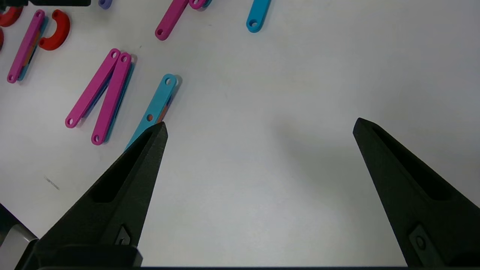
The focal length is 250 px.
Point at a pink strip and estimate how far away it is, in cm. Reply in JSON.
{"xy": [120, 72], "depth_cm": 32.3}
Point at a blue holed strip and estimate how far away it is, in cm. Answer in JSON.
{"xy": [45, 20], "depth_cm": 40.5}
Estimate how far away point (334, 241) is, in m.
0.227
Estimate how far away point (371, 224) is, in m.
0.221
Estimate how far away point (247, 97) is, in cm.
27.7
